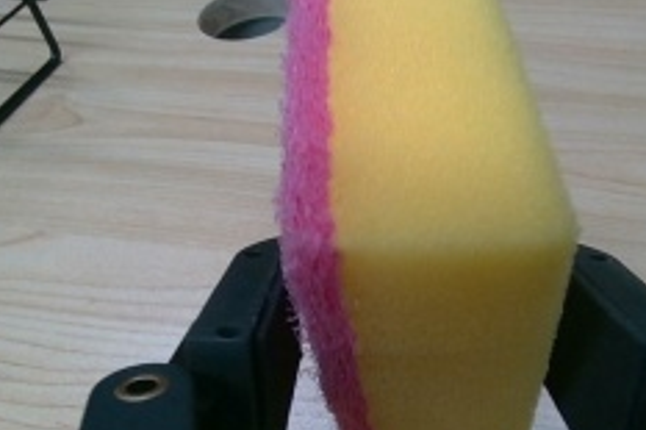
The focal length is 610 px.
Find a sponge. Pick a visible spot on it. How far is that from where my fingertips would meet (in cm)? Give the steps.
Where the fingertips would meet: pixel (418, 301), depth ≈ 11.2 cm
Sponge: pixel (425, 217), depth ≈ 5.8 cm
Forward = object depth - fingertip depth = 5.8 - 11.2 = -5.4 cm
Right of the fingertips ≈ -0.3 cm
Down from the fingertips ≈ -1.1 cm
Total distance = √(forward² + right² + down²) = √((-5.4)² + (-0.3)² + (-1.1)²) = 5.5 cm
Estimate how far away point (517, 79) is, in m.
0.071
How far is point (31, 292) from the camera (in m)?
0.202
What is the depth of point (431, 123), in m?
0.066
